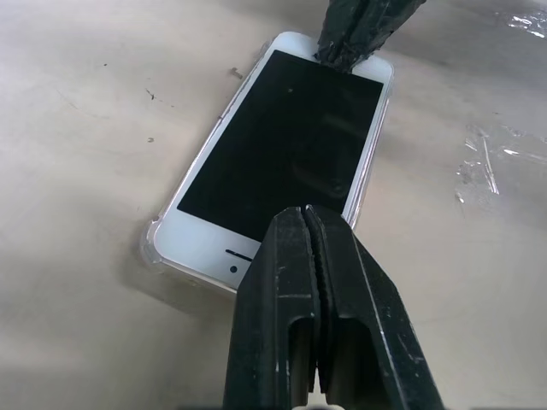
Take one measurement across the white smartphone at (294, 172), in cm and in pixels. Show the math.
Physical span ≈ 6.1 cm
Edge pixels: (215, 125), (357, 211)
Span in the image = √((357 − 215)² + (211 − 125)²) = 166 px
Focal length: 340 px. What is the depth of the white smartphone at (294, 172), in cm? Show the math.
Distance from the camera = focal length × physical span ÷ span in the image = 340 × 6.1 ÷ 166 = 12.5 cm
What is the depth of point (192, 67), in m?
0.14
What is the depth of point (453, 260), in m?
0.11
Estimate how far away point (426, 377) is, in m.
0.05
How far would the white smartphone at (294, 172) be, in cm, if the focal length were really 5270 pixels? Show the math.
Distance from the camera = focal length × physical span ÷ span in the image = 5270 × 6.1 ÷ 166 = 193.7 cm
